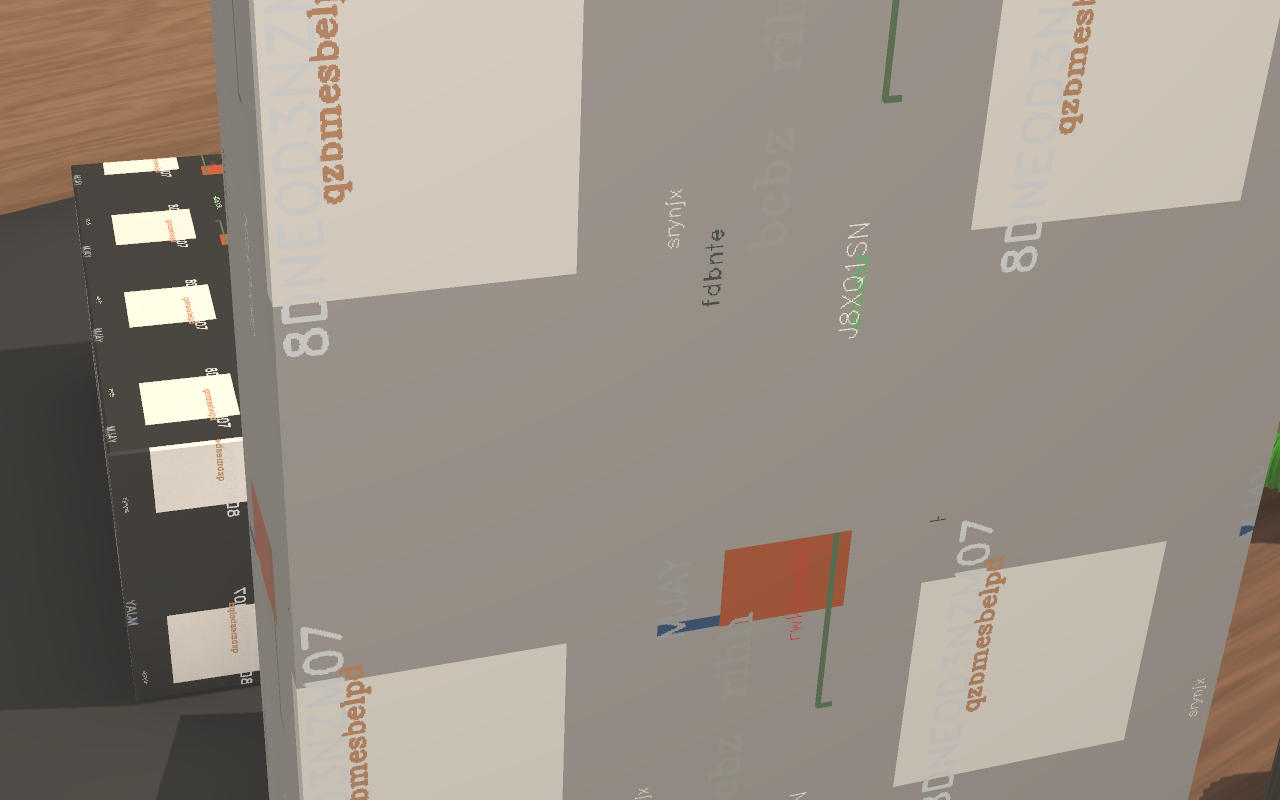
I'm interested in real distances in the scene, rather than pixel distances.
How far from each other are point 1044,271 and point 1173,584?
0.281 ft

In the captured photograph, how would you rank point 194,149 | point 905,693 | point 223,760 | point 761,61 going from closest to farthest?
point 761,61 → point 905,693 → point 223,760 → point 194,149

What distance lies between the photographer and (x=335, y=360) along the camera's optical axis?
0.969ft

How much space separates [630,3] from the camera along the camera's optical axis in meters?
0.282

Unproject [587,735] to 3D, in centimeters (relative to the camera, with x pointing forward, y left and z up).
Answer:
(35.0, 1.0, -6.2)

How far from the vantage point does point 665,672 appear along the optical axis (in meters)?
0.349

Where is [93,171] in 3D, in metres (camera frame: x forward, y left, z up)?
(0.673, 0.194, 0.081)

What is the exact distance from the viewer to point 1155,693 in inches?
15.58

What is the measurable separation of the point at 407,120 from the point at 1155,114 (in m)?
0.130

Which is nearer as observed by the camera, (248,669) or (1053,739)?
(1053,739)

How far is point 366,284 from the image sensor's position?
291mm

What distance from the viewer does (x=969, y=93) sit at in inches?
12.16

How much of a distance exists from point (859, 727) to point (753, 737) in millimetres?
23

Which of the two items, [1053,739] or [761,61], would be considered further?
[1053,739]

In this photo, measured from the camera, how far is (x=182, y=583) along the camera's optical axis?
1.764ft

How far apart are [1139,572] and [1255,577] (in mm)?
278

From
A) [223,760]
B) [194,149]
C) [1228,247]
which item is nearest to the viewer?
[1228,247]

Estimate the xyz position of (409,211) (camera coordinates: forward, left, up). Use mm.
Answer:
(287, 35, 29)

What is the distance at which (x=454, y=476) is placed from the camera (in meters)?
0.313

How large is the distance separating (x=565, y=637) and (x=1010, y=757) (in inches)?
4.30

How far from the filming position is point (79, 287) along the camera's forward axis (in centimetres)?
78.3

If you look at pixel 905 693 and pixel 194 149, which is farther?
pixel 194 149

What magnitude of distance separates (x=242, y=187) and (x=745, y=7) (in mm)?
86
